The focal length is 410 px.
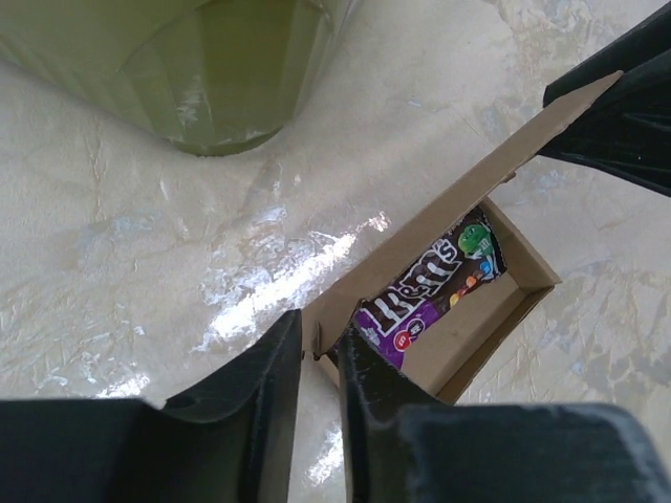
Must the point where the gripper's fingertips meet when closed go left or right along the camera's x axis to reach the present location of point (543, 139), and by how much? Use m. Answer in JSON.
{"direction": "right", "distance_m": 0.080}

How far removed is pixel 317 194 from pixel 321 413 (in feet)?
0.406

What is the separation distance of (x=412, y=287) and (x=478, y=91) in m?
0.171

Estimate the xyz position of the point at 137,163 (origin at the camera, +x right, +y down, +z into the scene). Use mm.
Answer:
(-114, -51, 226)

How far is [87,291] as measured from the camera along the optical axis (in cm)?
20.5

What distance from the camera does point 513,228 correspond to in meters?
0.238

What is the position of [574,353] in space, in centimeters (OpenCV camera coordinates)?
(14.7, 6.3, 25.7)

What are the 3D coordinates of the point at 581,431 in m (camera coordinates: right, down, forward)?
(0.019, 0.014, 0.032)

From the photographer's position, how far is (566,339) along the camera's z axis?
0.849ft

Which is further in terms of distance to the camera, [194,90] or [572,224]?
[572,224]

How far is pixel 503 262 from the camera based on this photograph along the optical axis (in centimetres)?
23.4

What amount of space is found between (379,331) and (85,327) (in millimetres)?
145

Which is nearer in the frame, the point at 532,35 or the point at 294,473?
the point at 294,473

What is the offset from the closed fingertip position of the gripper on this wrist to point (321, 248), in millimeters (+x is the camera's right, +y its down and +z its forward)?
(-4, -28, 89)

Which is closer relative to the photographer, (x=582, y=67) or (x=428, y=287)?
(x=582, y=67)

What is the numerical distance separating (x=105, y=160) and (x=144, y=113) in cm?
5.9

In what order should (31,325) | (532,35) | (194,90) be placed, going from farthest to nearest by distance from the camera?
(532,35) > (31,325) > (194,90)

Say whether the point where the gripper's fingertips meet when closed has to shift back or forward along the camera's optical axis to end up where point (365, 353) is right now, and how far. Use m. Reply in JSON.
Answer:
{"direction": "back", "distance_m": 0.045}

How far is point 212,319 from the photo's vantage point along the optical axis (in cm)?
21.5

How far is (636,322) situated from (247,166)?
276 mm

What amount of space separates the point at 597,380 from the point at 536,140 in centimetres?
18.7

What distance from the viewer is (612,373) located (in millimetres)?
260

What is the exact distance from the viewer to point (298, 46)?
0.160 metres

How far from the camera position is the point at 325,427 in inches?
8.42

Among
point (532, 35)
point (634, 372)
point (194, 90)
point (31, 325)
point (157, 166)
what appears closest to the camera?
point (194, 90)

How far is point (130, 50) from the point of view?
14.0cm

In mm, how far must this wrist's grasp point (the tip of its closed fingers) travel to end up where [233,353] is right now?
85
